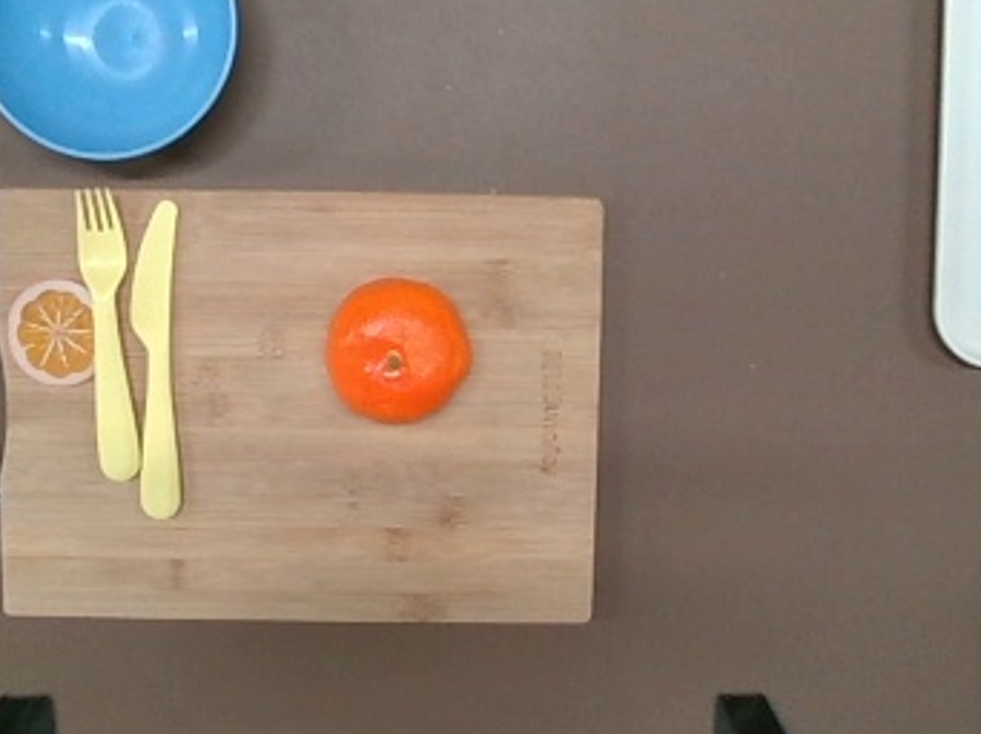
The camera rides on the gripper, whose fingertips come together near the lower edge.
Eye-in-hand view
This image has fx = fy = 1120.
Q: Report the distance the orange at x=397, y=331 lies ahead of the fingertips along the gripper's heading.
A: 38.9 cm.
